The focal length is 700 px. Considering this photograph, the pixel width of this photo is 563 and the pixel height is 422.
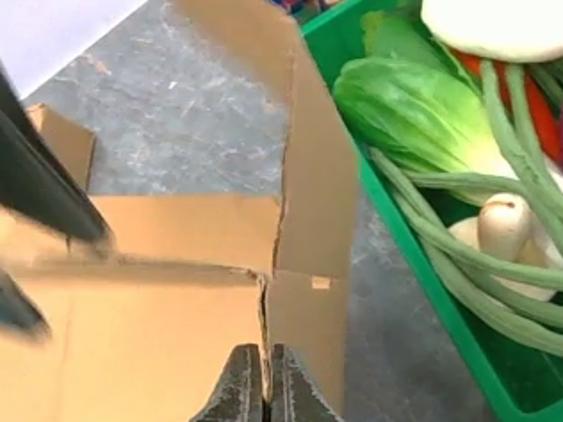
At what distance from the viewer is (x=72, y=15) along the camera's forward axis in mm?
844

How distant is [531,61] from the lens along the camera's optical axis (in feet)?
1.495

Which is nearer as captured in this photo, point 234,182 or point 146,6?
point 234,182

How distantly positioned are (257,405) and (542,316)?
0.297 meters

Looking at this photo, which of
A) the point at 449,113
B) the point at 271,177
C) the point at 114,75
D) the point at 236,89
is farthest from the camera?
the point at 114,75

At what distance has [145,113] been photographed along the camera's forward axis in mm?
704

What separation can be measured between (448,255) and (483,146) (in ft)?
0.257

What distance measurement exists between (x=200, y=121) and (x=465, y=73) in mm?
278

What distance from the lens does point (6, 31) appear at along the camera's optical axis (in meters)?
0.821

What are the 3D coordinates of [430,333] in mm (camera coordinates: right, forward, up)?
(100, 464, -83)

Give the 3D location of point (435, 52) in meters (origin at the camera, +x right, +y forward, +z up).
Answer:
(0.108, 0.498, 0.110)

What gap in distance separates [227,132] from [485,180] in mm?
280

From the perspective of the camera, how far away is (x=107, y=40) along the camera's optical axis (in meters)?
0.797

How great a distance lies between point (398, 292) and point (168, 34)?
413mm

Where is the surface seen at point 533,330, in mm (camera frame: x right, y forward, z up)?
(133, 363, -63)

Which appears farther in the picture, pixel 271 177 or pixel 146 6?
pixel 146 6

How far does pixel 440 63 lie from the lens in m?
0.489

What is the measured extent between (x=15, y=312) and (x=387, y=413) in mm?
291

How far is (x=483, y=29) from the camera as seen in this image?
18.20 inches

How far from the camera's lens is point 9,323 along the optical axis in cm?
22.3

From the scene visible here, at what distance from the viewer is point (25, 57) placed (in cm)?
85.1

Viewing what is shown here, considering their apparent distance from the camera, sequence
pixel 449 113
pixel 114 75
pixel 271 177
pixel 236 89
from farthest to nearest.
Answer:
1. pixel 114 75
2. pixel 236 89
3. pixel 271 177
4. pixel 449 113
